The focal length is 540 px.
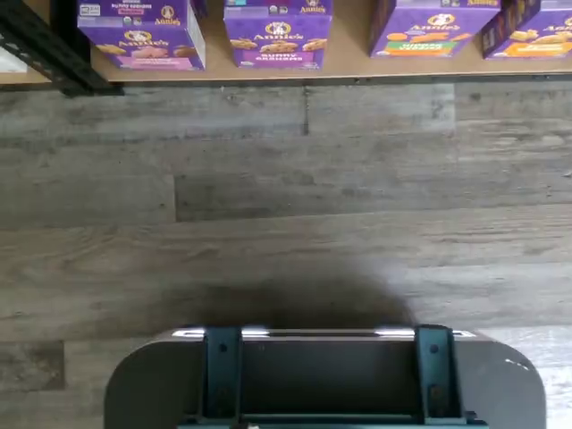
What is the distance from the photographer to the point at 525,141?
966 mm

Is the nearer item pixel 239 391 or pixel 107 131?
pixel 239 391

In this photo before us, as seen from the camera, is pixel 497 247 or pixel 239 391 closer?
pixel 239 391

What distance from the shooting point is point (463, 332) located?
26.36 inches

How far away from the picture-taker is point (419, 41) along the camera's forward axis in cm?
81.3

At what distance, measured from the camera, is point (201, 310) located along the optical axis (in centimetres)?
94.1

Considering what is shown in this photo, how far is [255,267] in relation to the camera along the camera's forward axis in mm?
943

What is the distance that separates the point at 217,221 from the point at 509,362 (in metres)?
0.53

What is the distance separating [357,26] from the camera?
2.939ft

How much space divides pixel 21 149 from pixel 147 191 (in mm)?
230

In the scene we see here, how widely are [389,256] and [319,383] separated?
15.06 inches

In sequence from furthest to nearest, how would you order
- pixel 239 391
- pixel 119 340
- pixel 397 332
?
pixel 119 340
pixel 397 332
pixel 239 391

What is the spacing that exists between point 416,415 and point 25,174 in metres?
0.76

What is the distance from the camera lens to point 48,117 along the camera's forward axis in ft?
3.12

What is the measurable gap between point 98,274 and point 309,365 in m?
0.49

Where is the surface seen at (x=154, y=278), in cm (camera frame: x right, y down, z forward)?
(-24.4, 9.5, 94.2)

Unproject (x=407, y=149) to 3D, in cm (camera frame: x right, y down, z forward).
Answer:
(20.2, -13.2, 95.9)

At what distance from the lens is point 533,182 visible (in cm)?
96.2

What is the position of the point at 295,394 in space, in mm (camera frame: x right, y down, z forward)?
(2, 193, 613)

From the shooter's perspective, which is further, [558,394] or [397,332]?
[558,394]

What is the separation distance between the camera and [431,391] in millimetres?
587

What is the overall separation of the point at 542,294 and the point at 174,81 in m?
0.75

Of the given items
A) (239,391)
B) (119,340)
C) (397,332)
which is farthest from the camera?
(119,340)
